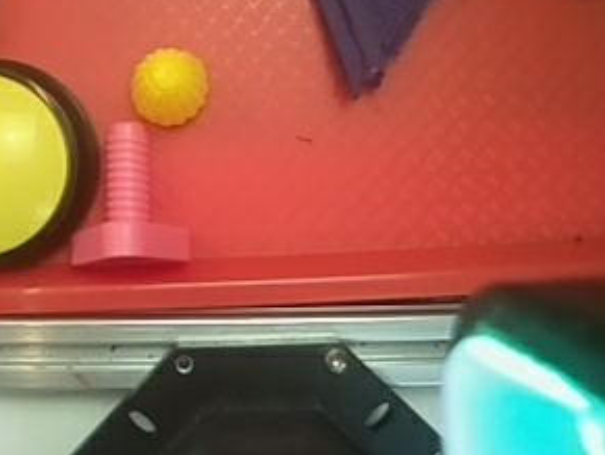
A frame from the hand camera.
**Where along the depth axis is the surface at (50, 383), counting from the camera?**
0.274 m

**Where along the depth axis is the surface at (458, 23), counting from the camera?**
0.303 m

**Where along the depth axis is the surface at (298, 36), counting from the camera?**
0.290 m

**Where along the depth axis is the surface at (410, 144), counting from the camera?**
0.302 m

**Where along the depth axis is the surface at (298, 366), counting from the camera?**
0.270 m

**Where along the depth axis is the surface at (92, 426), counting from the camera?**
0.280 m

